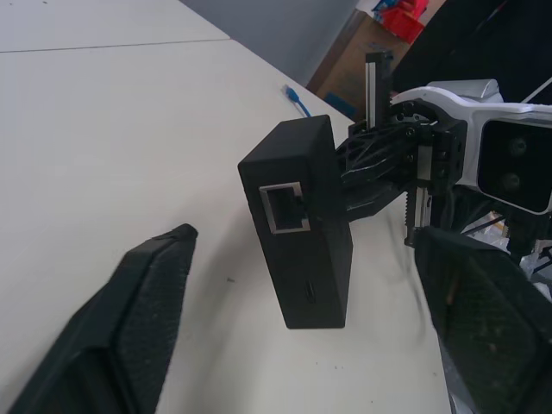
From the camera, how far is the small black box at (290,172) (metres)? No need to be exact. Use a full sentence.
The distance between the lens and the small black box at (290,172) is 0.09m.
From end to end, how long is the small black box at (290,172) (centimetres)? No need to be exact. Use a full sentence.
Measured end to end, the small black box at (290,172) is approximately 7cm.
